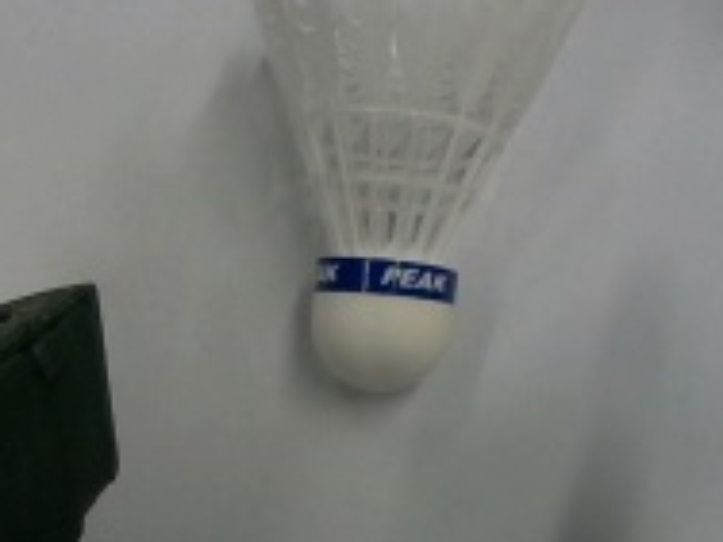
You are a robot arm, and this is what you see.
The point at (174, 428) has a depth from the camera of 16 centimeters.
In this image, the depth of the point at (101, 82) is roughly 19 centimeters.
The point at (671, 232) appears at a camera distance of 17 centimeters.
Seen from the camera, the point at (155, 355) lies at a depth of 17 centimeters.
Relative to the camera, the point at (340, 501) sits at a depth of 16 centimeters.
